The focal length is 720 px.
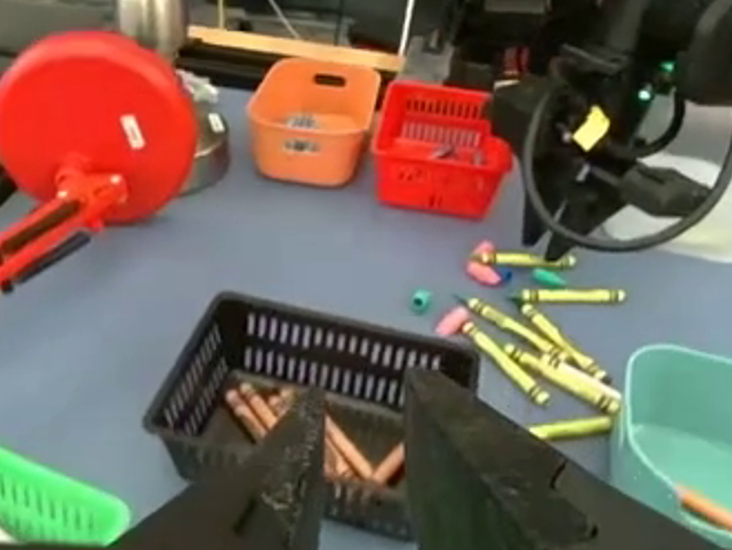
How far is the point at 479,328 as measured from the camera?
1.663 ft

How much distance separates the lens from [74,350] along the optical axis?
1.450 ft

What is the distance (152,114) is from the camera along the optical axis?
0.495 metres

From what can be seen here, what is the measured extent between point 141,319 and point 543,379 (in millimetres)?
267

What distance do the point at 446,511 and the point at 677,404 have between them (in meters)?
0.384

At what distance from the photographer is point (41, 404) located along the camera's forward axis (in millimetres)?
404

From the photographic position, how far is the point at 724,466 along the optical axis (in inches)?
16.89

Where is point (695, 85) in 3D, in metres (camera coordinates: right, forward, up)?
(0.181, 0.422, 0.105)

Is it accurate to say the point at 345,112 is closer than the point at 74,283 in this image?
No

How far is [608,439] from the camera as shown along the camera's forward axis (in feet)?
1.447

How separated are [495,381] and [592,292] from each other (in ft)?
0.414

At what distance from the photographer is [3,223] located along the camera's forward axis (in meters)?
0.529

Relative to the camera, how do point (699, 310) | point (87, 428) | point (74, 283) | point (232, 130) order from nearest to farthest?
1. point (87, 428)
2. point (74, 283)
3. point (699, 310)
4. point (232, 130)

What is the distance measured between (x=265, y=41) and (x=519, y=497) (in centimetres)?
87.8

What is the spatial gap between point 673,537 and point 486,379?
414mm

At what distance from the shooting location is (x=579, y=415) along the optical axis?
0.454 m

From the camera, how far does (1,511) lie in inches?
12.62

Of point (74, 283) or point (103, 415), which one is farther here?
point (74, 283)

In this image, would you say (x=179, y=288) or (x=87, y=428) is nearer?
(x=87, y=428)

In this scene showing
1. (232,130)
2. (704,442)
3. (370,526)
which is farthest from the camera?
(232,130)

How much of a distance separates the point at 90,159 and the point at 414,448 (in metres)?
0.474

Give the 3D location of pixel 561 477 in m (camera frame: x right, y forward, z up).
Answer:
(0.019, 0.071, -0.019)

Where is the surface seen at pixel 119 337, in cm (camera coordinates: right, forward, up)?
(-16.2, 45.7, -4.1)
